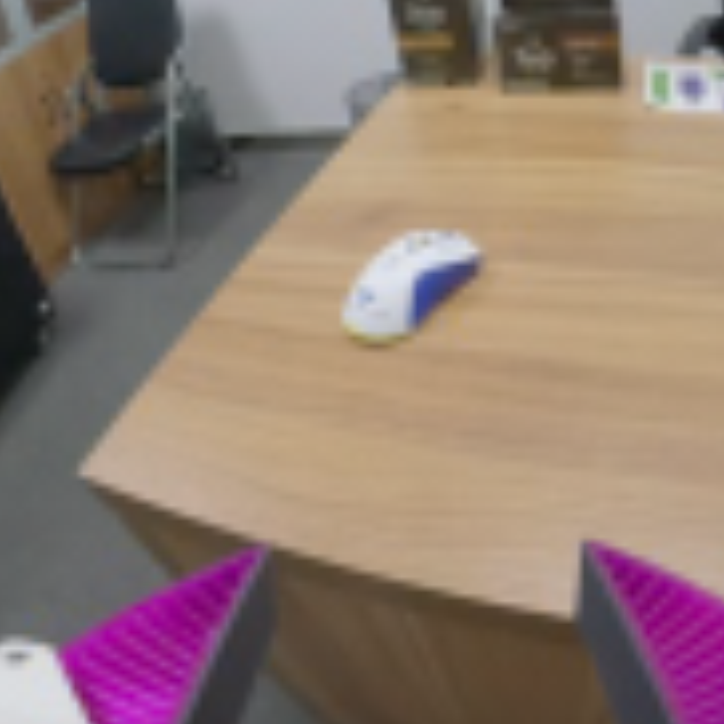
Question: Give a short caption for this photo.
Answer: Gripper facing a computer mouse on a desk

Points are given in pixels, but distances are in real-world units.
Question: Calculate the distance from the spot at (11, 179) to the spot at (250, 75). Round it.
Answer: Around 39 in.

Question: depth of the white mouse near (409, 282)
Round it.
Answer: Around 21 in.

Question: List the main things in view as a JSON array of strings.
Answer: ["computer mouse", "wooden table", "chair", "dark boxes", "magenta and grey gripper fingers"]

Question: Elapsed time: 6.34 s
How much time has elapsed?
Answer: 6.34 s

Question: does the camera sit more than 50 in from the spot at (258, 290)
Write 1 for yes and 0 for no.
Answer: 0

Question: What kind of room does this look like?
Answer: An office

